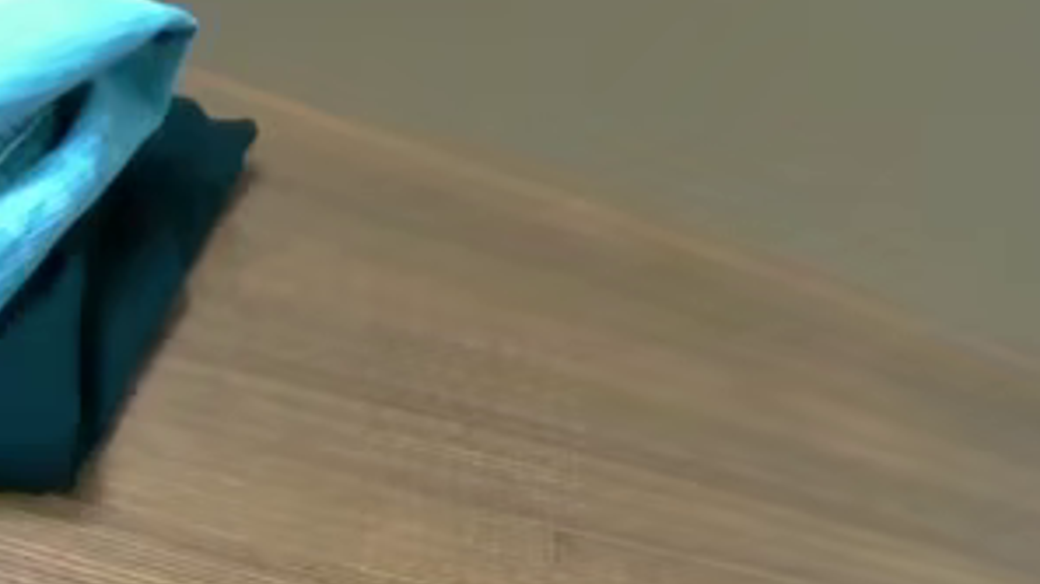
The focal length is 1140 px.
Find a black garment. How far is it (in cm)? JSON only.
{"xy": [5, 431], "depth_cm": 30.8}
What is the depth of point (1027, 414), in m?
0.623
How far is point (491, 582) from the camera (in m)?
0.359
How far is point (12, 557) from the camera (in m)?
0.298
